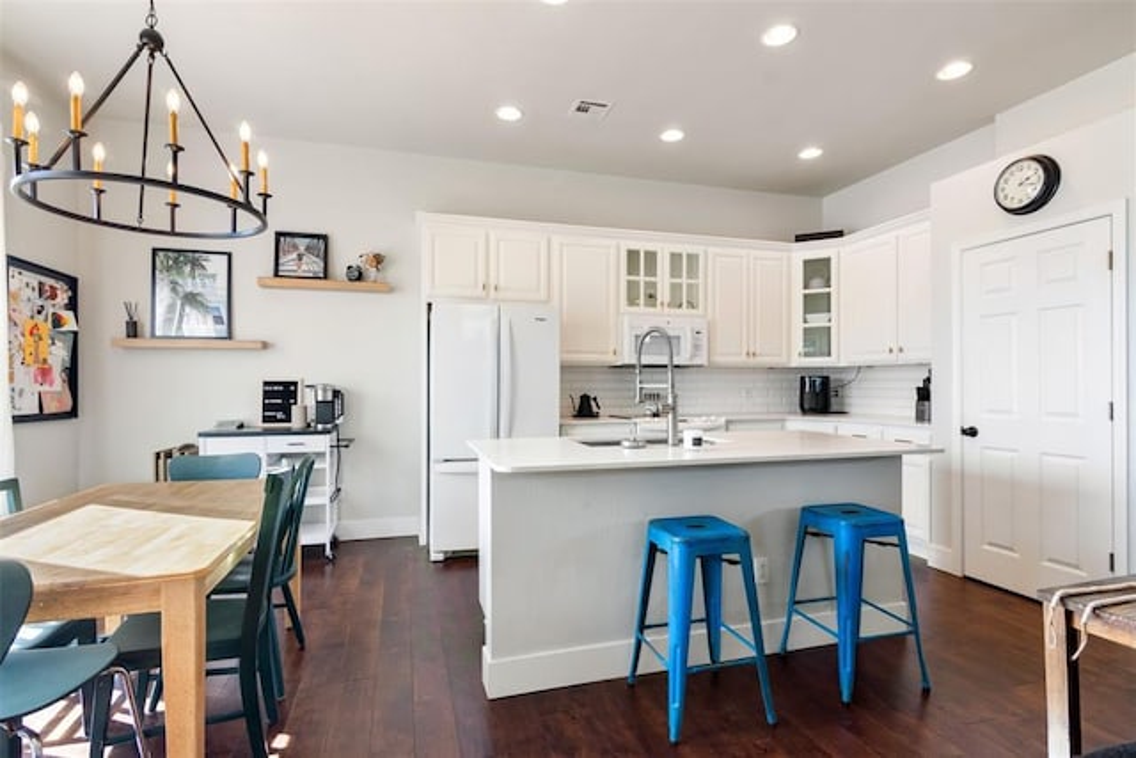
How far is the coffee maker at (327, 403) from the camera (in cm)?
392.8
